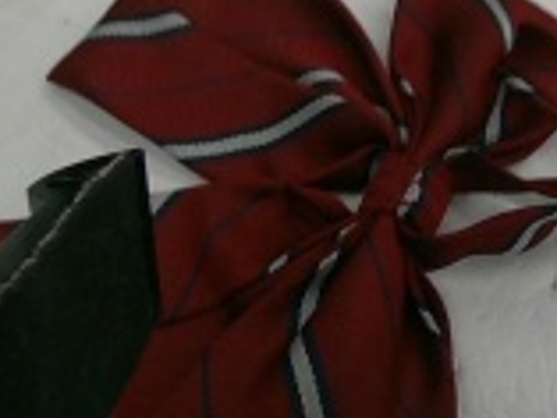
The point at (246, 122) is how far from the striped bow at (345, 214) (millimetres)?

36 millimetres.

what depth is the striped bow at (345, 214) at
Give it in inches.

6.3 inches.

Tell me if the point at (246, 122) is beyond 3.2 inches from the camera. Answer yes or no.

Yes.

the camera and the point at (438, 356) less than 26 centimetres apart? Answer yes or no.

Yes.

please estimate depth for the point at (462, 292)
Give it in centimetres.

15.8 centimetres.

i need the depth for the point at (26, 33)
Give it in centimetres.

20.6 centimetres.

